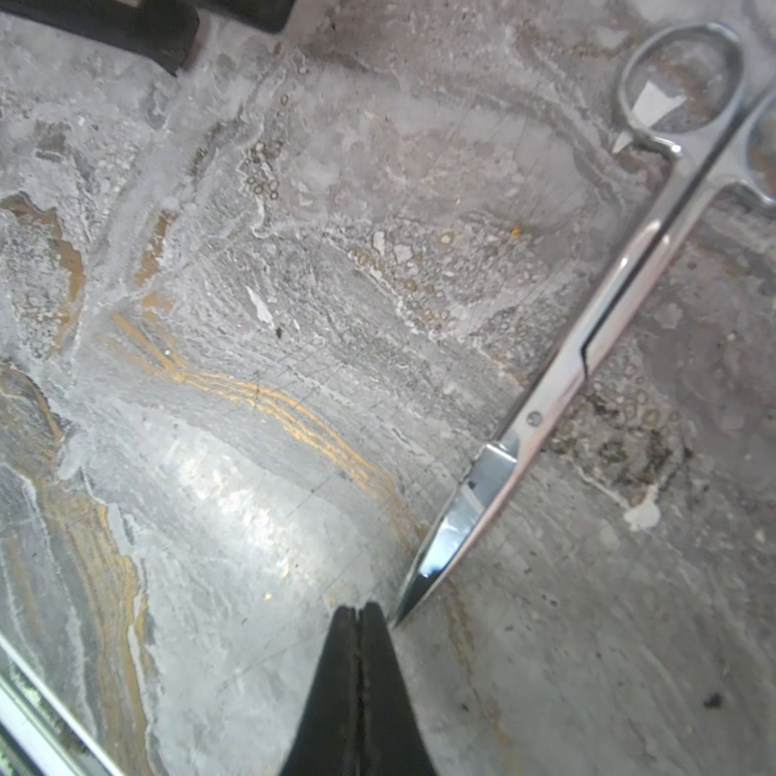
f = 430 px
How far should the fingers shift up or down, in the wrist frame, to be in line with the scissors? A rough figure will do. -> 9 centimetres up.
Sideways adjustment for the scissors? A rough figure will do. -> 9 centimetres right.
